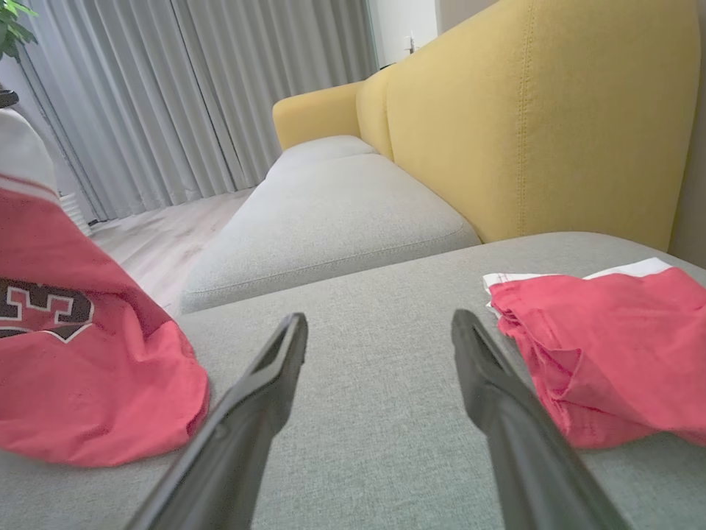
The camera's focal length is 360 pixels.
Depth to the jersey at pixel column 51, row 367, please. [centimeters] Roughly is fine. about 28 cm
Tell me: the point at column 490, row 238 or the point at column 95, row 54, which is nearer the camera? the point at column 490, row 238
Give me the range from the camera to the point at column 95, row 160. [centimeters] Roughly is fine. about 344 cm
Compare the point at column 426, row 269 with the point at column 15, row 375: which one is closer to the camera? the point at column 15, row 375
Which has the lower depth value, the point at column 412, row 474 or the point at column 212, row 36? the point at column 412, row 474
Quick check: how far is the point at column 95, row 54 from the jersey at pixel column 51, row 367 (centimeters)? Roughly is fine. about 387 cm
